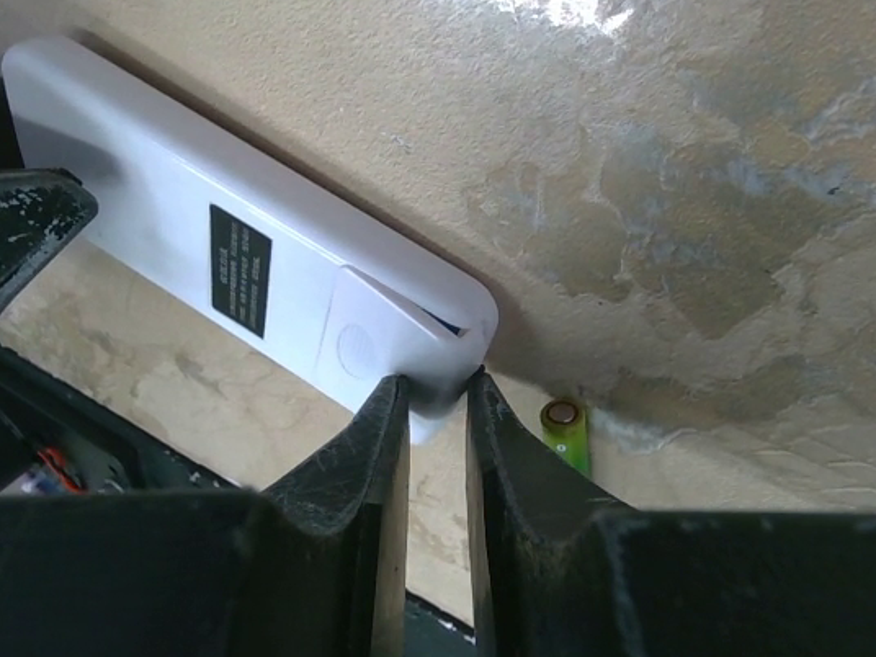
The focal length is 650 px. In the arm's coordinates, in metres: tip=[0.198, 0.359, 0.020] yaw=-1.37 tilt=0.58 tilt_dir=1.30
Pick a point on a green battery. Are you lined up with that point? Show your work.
Green battery: pixel (564, 420)
Going straight down, the gripper lands at: (438, 386)
Gap right in the image ≈ 0.028 m
Gap up in the image ≈ -0.004 m
Image right, in the arm's axes = (cos(yaw), sin(yaw)) = (cos(-1.37), sin(-1.37)) = (0.199, -0.980)
Image up, in the arm's axes = (-sin(yaw), cos(yaw)) = (0.980, 0.199)
Move = gap right × image right + gap up × image up = 0.028 × (0.199, -0.980) + (-0.004) × (0.980, 0.199) = (0.002, -0.028) m
Target = tip + move = (0.198, 0.359) + (0.002, -0.028) = (0.200, 0.331) m
Distance to move = √(0.002² + (-0.028)²) = 0.028 m
Lined up (within 0.02 m)? 0.028 ≥ 0.02, so no
